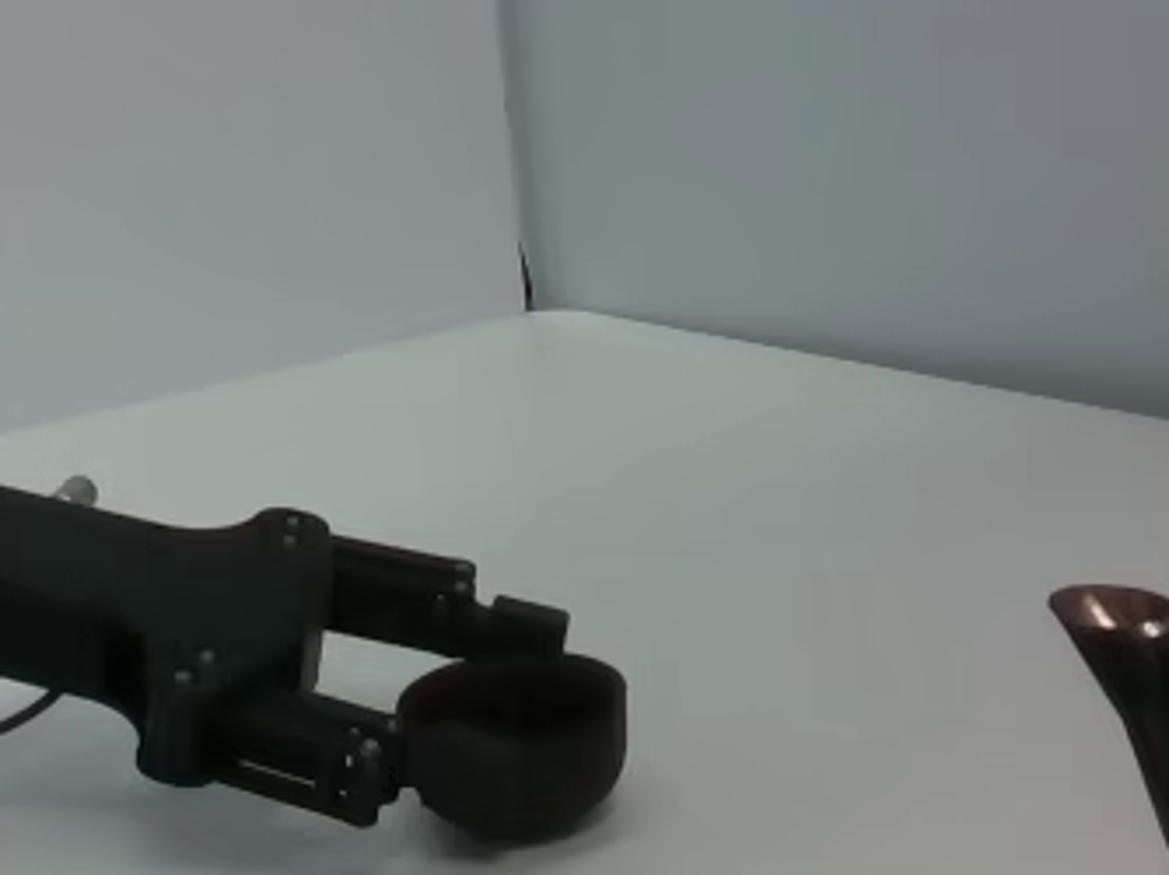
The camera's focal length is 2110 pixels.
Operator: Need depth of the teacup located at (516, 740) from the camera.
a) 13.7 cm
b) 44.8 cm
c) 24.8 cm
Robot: b
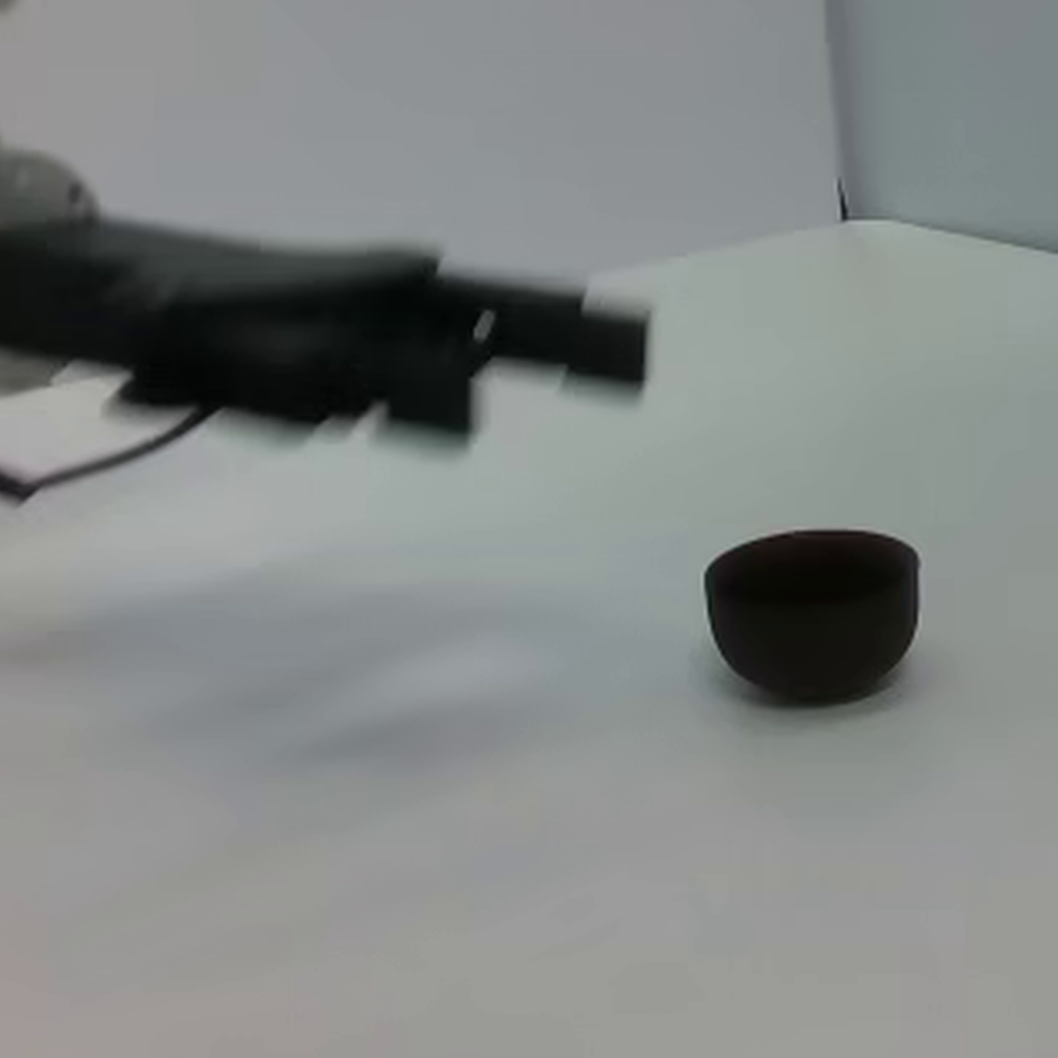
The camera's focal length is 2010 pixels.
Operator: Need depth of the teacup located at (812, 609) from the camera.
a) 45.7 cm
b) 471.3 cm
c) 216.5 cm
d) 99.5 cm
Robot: a
